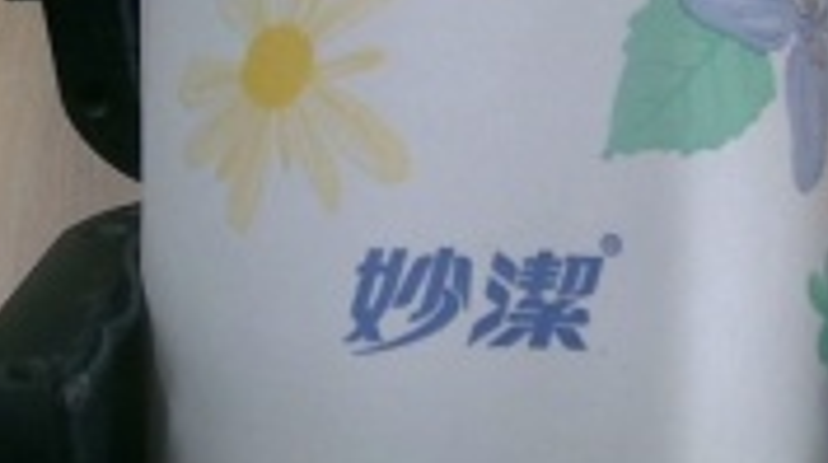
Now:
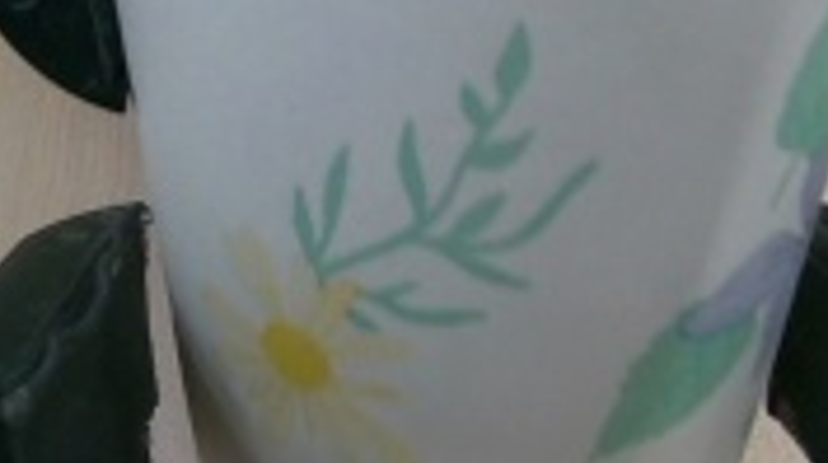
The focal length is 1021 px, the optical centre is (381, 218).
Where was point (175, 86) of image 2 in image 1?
moved
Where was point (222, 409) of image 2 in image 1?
on the gripper
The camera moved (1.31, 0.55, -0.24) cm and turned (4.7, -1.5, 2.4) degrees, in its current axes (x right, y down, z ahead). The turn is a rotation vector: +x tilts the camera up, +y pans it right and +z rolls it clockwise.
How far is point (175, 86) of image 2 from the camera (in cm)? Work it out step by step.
In image 1: it moved, so can't triangulate
Depth ~ 6.5 cm
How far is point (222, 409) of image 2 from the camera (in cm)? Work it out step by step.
In image 1: it moves with the camera, so can't triangulate
Depth ~ 8.1 cm
